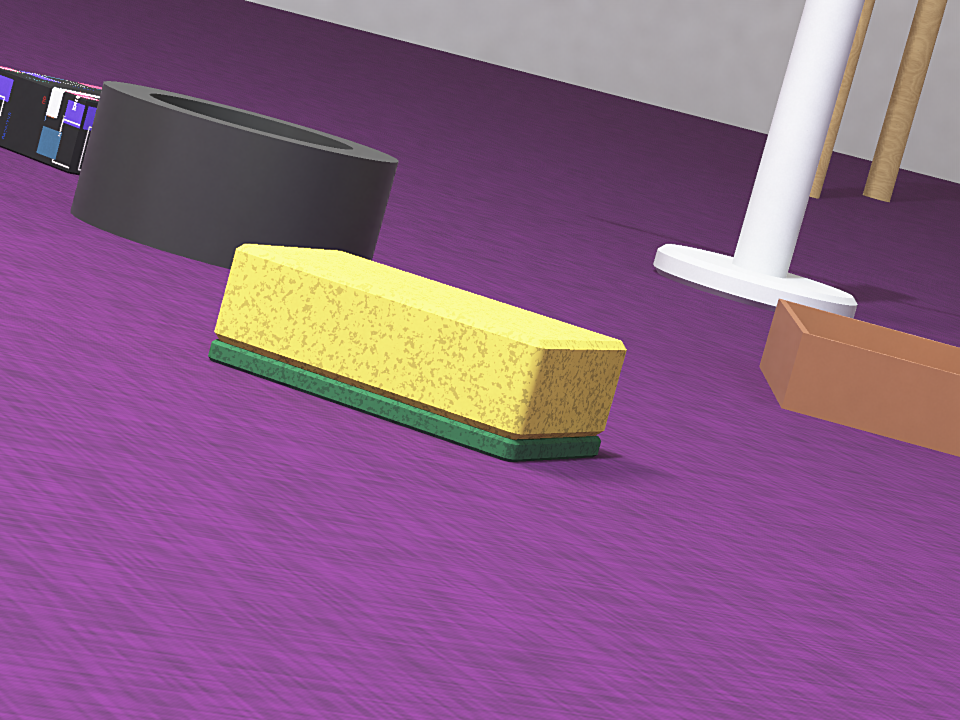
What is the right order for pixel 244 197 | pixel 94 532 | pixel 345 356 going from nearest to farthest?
pixel 94 532
pixel 345 356
pixel 244 197

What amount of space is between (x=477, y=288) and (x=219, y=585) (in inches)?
27.76

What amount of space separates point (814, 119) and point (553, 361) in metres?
0.769

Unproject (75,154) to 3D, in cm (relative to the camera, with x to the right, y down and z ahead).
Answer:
(-16.2, -8.2, 133.7)

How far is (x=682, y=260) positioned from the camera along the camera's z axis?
5.325ft

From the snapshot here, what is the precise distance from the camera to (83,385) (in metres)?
0.817

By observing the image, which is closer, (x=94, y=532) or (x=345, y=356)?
(x=94, y=532)

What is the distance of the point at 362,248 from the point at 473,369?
0.308 meters

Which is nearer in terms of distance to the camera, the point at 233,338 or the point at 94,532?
the point at 94,532

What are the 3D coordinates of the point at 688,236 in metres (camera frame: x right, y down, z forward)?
(0.124, -0.074, 1.990)

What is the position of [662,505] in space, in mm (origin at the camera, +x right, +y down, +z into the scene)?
(48, 38, 881)

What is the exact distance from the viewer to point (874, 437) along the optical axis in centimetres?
118.1

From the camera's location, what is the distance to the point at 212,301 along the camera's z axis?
1052 millimetres

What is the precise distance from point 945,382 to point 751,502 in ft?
0.905

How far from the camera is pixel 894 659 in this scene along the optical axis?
0.745 m

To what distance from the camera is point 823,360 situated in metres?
1.191

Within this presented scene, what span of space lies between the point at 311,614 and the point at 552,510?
0.675 feet

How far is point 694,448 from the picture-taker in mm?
1015

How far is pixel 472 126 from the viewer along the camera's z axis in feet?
8.503

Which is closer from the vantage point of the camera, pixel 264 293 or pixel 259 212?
pixel 264 293

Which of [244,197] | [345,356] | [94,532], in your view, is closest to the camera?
[94,532]

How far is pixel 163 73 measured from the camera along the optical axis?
218.2 centimetres

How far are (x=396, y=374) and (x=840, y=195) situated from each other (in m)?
2.335
